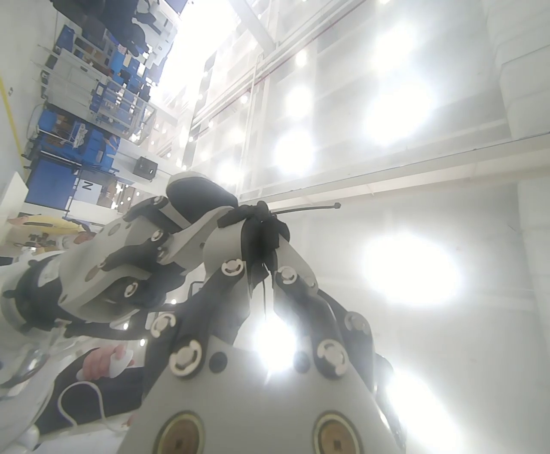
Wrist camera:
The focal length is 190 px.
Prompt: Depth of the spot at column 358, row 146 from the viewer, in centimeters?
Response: 542.1

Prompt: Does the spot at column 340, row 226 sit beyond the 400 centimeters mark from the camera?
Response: yes

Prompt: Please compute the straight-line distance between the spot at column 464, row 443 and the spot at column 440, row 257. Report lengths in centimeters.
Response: 334.0

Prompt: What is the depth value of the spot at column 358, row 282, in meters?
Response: 5.154

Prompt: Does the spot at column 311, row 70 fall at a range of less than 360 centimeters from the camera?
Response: no

